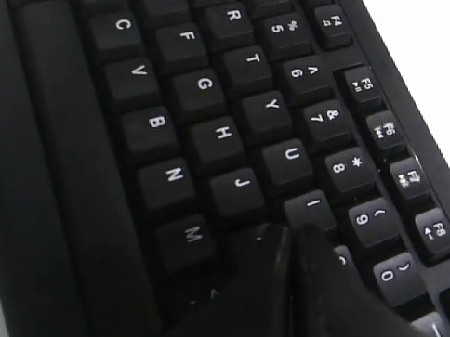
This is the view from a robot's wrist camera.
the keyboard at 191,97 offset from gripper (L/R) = 3 cm left
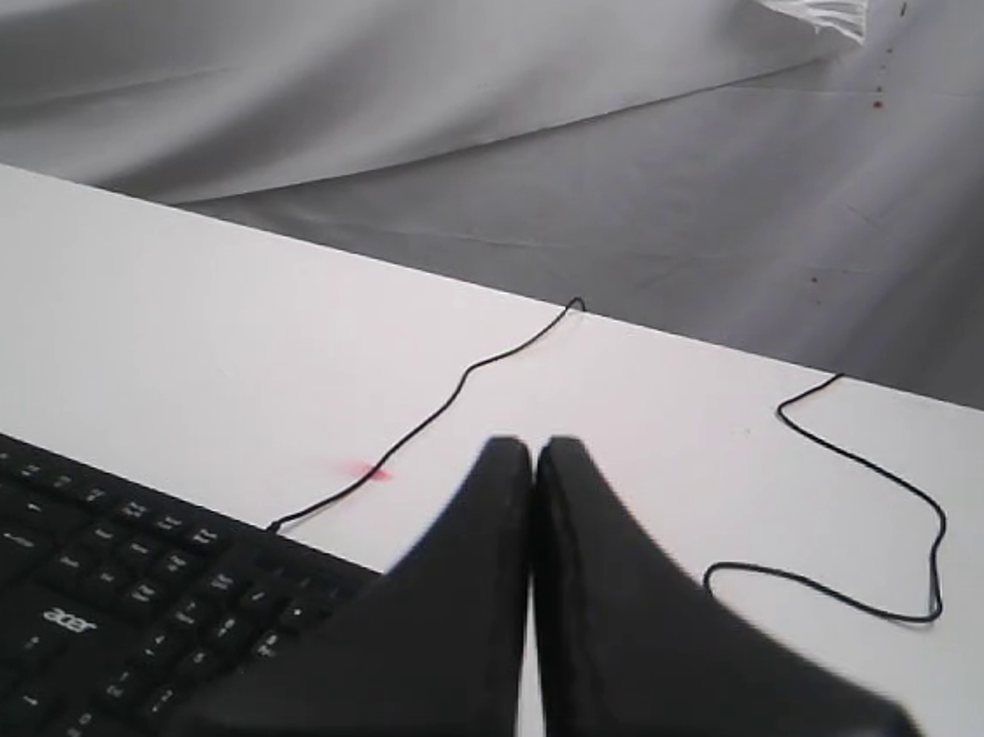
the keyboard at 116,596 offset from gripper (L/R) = 17 cm left
